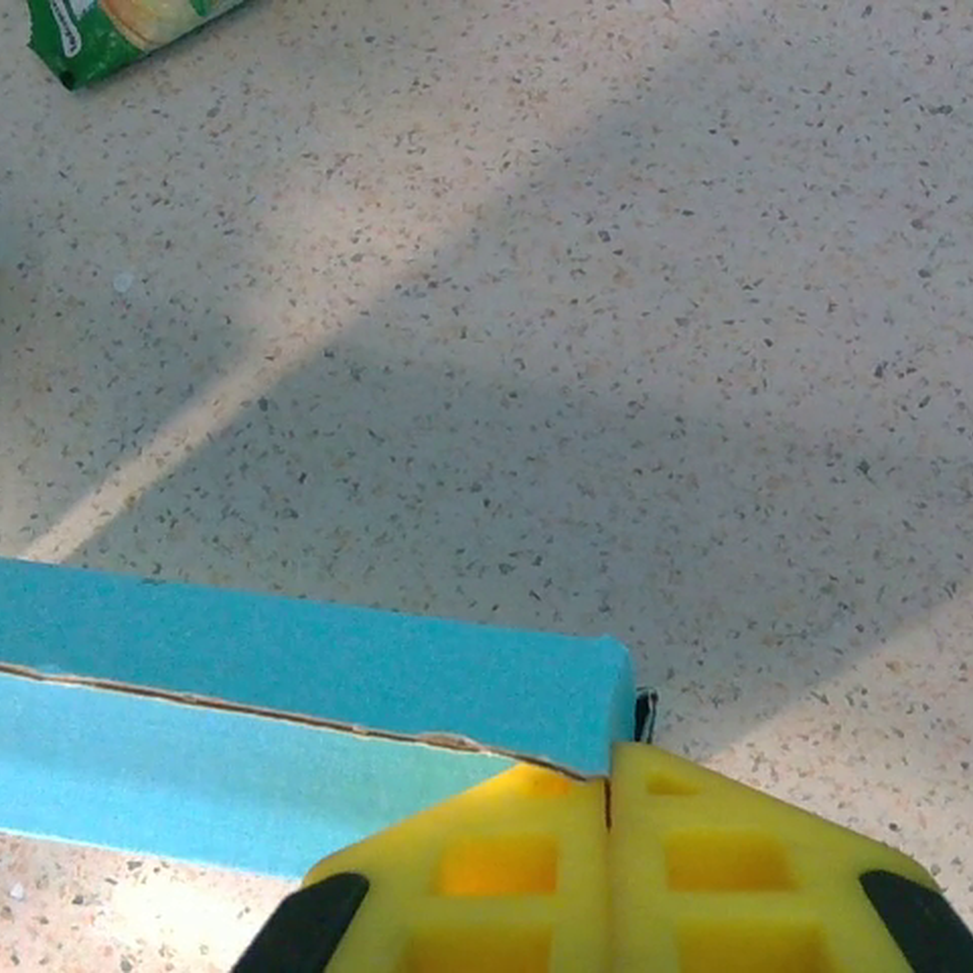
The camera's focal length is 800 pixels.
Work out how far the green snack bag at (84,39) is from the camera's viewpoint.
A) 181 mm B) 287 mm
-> B) 287 mm
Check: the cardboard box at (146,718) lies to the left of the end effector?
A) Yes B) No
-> A) Yes
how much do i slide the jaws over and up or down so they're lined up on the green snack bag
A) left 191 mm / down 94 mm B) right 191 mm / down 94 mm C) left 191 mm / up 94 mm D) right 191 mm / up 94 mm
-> C) left 191 mm / up 94 mm
